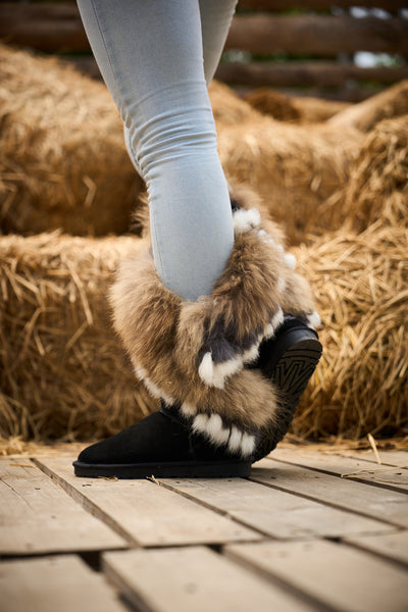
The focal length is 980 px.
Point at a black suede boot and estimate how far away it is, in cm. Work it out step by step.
Position in the image: (211, 361)
Endpoints: (148, 475), (278, 231)
Size in the image = sqrt((278 - 148)^2 + (475 - 231)^2) = 276 px
Actual size: about 40.8 cm
Distance from the camera = focal length * actual size / size in the image = 980 * 40.8 / 276 = 144.9 cm
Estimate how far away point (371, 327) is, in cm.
193.6
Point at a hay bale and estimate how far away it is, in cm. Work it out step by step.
Position in the image: (286, 163)
Endpoints: (210, 96), (343, 212)
Size in the image = sqrt((343 - 210)^2 + (212 - 96)^2) = 176 px
Actual size: about 47.1 cm
Distance from the camera = focal length * actual size / size in the image = 980 * 47.1 / 176 = 262.3 cm
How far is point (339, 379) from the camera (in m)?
1.918
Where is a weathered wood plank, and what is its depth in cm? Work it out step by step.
Position in the image: (274, 509)
Endpoints: (162, 480), (389, 529)
Size in the image = sqrt((389 - 162)^2 + (529 - 480)^2) = 232 px
Actual size: about 28.9 cm
Distance from the camera = focal length * actual size / size in the image = 980 * 28.9 / 232 = 122.1 cm
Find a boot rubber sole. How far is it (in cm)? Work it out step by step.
Position in the image: (165, 469)
Endpoints: (75, 471), (249, 469)
Size in the image = sqrt((249 - 75)^2 + (471 - 469)^2) = 174 px
Actual size: about 26.0 cm
Distance from the camera = focal length * actual size / size in the image = 980 * 26.0 / 174 = 146.4 cm
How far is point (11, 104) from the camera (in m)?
2.500
